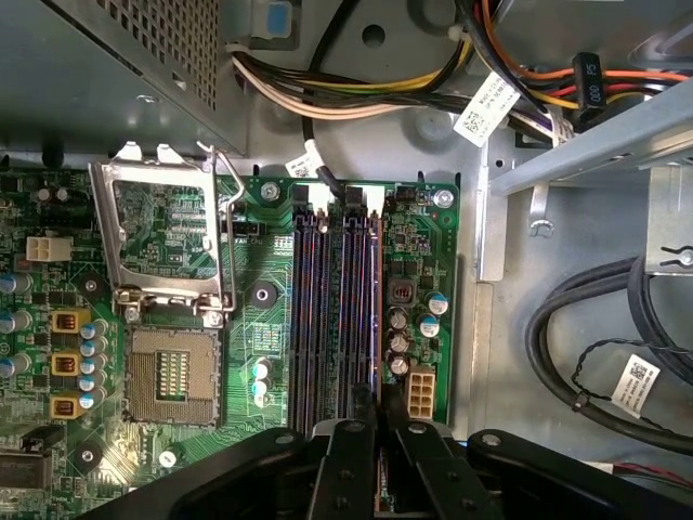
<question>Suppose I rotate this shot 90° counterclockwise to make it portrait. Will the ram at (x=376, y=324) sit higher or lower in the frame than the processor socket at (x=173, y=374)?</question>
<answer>higher</answer>
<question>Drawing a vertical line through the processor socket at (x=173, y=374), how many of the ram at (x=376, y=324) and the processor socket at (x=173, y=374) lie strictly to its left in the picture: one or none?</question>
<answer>none</answer>
